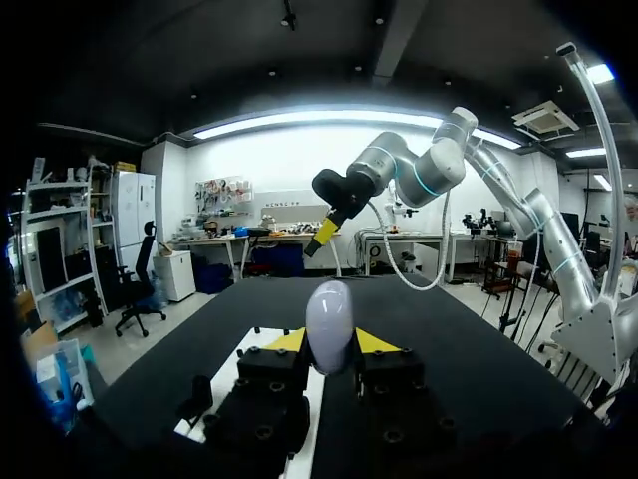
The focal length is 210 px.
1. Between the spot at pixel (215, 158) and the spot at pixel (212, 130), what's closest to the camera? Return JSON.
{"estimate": "spot at pixel (212, 130)"}
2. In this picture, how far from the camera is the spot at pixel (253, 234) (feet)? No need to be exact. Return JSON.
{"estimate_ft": 8}
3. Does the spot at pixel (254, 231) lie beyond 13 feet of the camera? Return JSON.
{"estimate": false}
